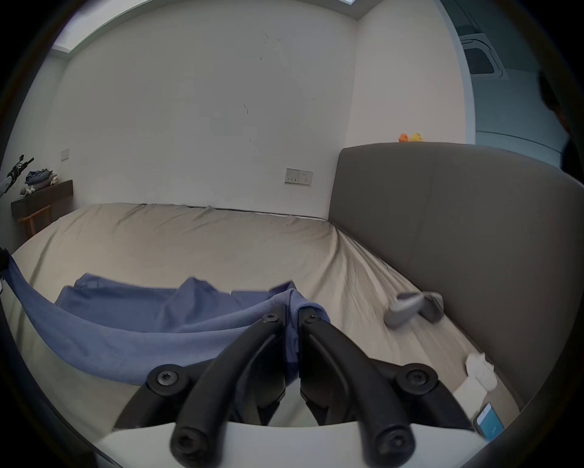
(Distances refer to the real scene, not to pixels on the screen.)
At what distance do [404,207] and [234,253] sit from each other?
0.619 meters

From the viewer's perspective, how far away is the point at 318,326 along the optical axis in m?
0.080

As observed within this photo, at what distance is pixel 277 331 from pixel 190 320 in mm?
283

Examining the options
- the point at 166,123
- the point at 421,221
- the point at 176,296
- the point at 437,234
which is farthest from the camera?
the point at 166,123

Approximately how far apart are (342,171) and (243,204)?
0.660 metres

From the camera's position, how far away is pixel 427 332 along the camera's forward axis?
11.64 inches

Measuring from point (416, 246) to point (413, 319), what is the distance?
0.802 ft

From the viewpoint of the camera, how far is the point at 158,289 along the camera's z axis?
1.038 feet

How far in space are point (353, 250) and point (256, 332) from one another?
70.3cm

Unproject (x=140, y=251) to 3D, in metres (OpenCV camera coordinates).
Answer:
(-0.519, 0.057, 0.438)

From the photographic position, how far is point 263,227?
2.742 ft

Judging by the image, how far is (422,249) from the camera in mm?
449

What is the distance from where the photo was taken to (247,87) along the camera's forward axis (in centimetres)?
78.3

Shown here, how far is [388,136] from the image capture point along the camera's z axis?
0.663m

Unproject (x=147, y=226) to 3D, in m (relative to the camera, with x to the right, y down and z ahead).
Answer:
(-0.663, -0.035, 0.610)

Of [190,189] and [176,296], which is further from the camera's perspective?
[190,189]

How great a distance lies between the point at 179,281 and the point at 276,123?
38.63 inches

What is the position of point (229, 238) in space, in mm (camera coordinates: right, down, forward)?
(-249, 16, 661)

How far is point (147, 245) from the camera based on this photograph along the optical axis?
0.483m

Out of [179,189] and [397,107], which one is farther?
[179,189]

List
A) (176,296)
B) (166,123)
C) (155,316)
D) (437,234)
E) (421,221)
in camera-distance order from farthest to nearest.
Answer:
(166,123), (421,221), (437,234), (176,296), (155,316)

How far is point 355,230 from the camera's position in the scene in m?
0.846
